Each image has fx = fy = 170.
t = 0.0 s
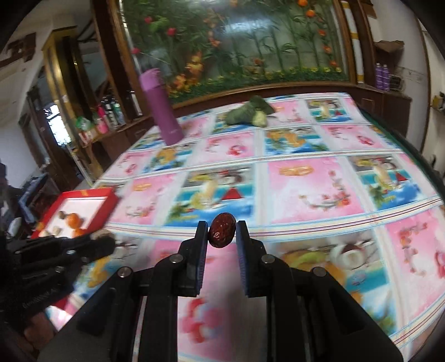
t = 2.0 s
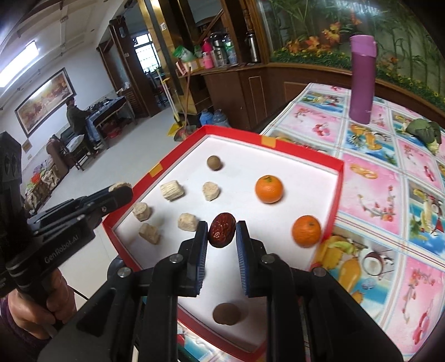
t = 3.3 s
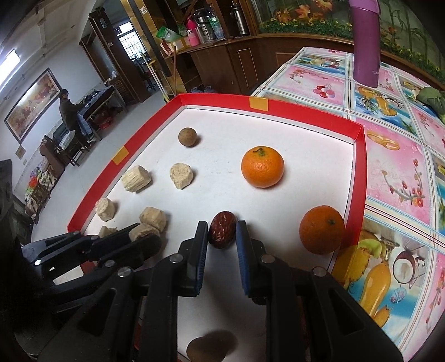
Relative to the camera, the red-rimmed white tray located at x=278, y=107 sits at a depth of 7 in.
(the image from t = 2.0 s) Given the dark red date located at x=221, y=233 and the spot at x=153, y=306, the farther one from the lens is the dark red date located at x=221, y=233.
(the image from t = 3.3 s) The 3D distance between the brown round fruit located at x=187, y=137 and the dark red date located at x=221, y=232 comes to 5 in.
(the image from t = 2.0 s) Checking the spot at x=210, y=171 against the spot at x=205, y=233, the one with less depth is the spot at x=205, y=233.
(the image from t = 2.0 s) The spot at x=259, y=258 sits 3 in from the camera.
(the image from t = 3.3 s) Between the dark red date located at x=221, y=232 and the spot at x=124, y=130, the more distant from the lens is the spot at x=124, y=130.
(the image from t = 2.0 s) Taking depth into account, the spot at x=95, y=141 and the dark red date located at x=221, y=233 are 147 in apart.
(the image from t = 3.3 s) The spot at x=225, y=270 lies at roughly 5 in from the camera.
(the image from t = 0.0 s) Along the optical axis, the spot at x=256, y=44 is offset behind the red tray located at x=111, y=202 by 26 in.
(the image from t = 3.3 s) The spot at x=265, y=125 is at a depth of 7 in.
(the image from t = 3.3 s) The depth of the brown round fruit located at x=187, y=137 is 7 in.
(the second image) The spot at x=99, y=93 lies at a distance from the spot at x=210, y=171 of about 193 in.
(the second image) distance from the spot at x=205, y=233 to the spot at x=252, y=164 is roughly 7 in
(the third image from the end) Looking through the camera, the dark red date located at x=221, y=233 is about 5 in away.
